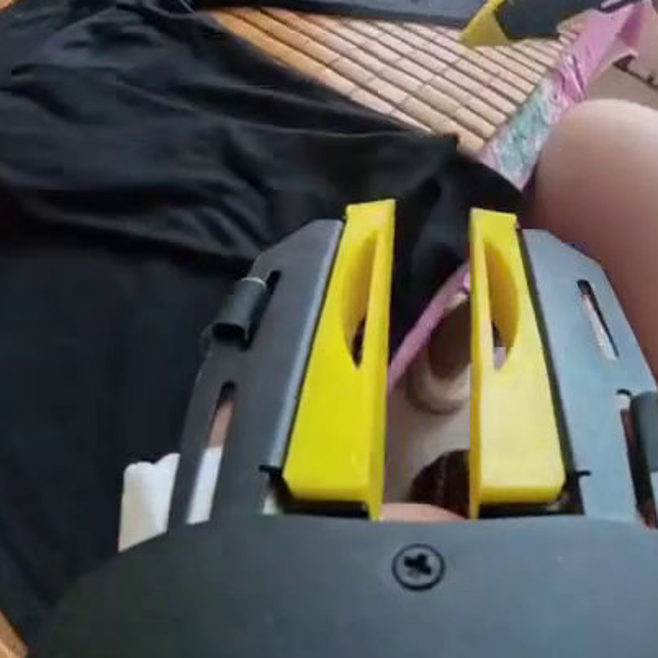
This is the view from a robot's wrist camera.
the spot at pixel [241, 193] z-depth (inches):
13.4
camera depth of the spot at pixel [406, 228] (inches):
13.0
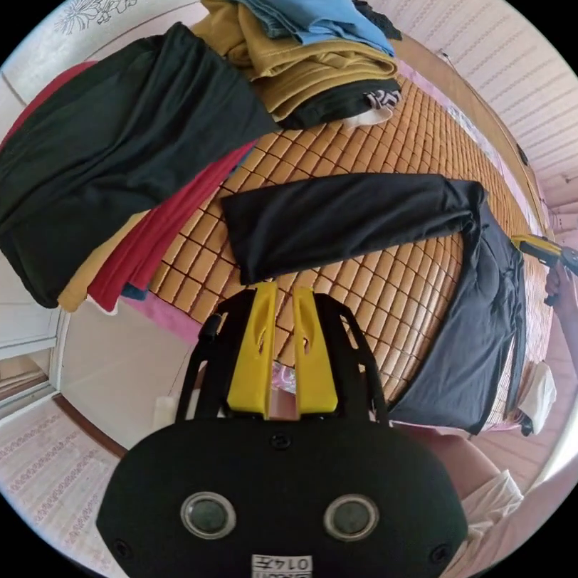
the spot at pixel [301, 212] z-depth (inches):
8.9
camera depth of the spot at pixel [291, 268] (inches):
9.0
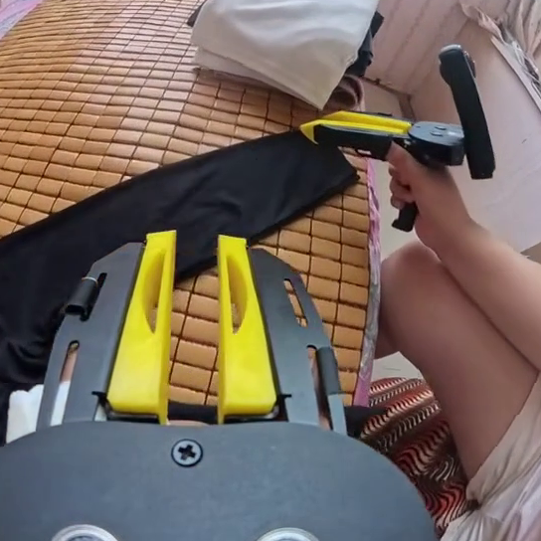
the spot at pixel [3, 237] z-depth (inches):
9.9
camera depth of the spot at pixel [395, 320] (inches):
15.4
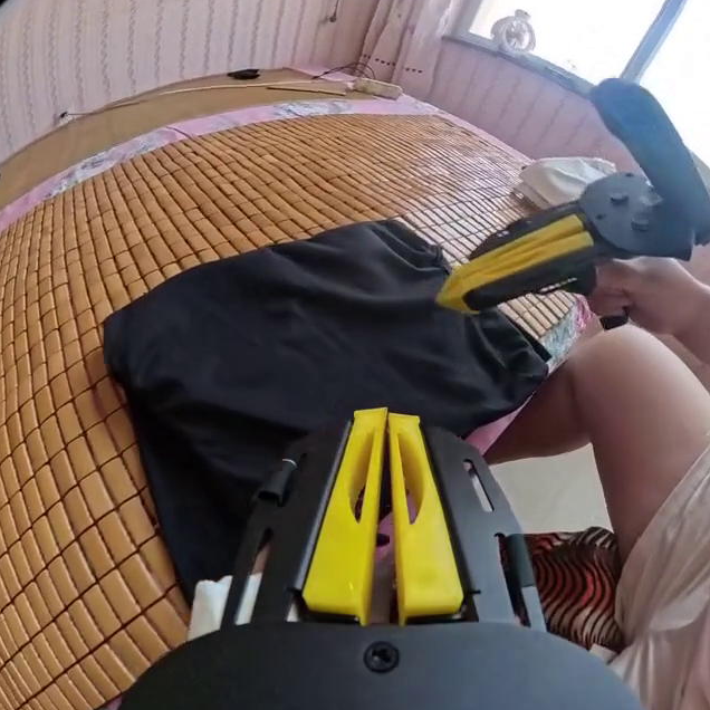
the spot at pixel [421, 585] z-depth (inches):
2.1
camera depth of the spot at pixel [265, 190] (inches):
21.5
